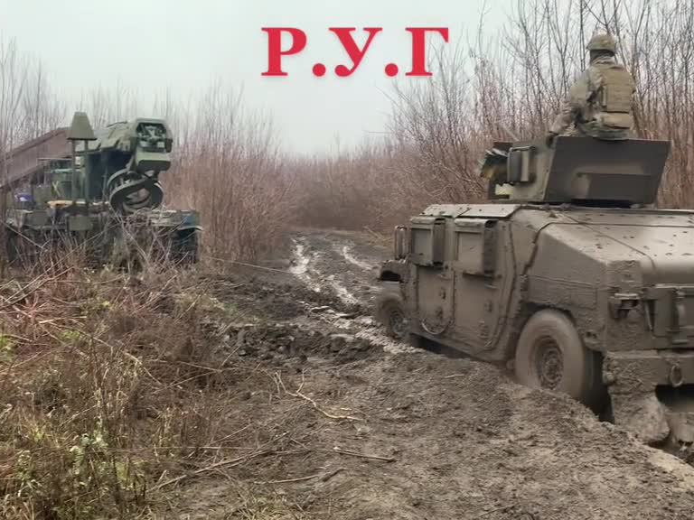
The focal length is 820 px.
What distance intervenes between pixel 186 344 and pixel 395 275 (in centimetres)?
330

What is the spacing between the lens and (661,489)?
4.17 meters

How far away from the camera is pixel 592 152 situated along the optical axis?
7.03m

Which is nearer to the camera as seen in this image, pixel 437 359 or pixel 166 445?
pixel 166 445

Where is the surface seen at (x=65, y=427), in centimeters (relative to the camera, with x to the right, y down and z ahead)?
(-150, 89, 437)

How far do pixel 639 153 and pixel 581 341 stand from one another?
213cm

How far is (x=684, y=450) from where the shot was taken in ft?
16.4

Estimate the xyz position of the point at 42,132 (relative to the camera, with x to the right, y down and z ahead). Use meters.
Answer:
(-6.91, -2.90, 18.58)

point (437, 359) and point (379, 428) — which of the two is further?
point (437, 359)

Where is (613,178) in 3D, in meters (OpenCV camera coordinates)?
(2.30, -0.71, 7.04)

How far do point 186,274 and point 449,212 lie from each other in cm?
266

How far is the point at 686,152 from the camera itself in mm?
10003

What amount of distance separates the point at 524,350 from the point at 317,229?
2880 cm

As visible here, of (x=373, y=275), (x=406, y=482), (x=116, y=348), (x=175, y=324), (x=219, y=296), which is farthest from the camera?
(x=373, y=275)

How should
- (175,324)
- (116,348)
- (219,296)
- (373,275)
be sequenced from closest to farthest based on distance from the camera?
(116,348) → (175,324) → (219,296) → (373,275)

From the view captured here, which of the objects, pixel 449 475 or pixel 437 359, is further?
pixel 437 359

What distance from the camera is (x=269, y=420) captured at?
5.53 m

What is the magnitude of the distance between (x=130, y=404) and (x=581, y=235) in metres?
3.49

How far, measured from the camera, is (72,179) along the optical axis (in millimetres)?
12608

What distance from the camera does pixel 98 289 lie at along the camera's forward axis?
6365 mm

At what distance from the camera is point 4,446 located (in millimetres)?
4148

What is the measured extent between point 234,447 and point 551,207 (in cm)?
351

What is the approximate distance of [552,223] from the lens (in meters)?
6.43
